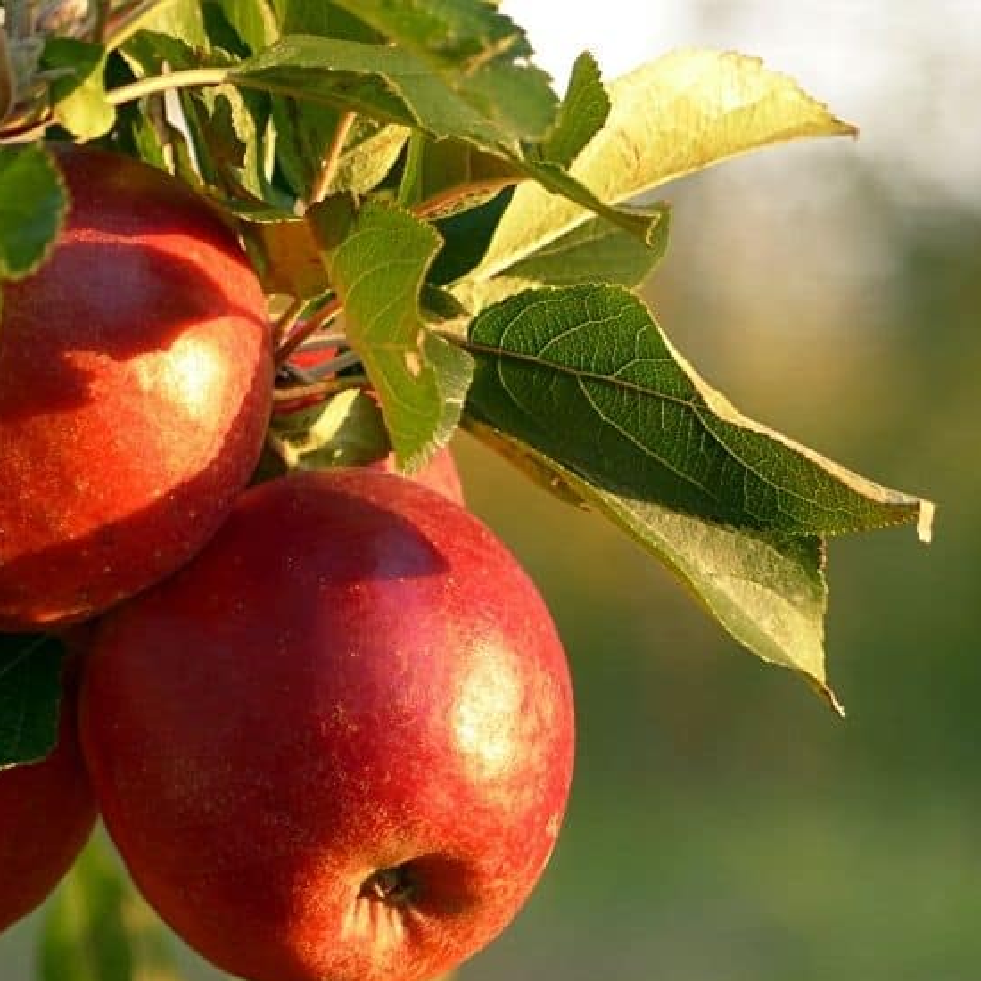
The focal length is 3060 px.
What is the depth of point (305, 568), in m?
0.436
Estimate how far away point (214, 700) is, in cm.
43.1
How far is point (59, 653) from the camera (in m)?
0.451
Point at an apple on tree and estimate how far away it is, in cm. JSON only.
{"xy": [334, 737], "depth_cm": 42.7}
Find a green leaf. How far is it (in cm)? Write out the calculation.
Pixel: (653, 418)
Opposite edges: (471, 329), (924, 532)
Size in pixels = √((924 − 471)² + (532 − 329)²) = 496 px
Physical size ≈ 7.2 cm
Depth = focal length × physical size ÷ size in pixels = 3060 × 7.2 ÷ 496 = 44.4 cm
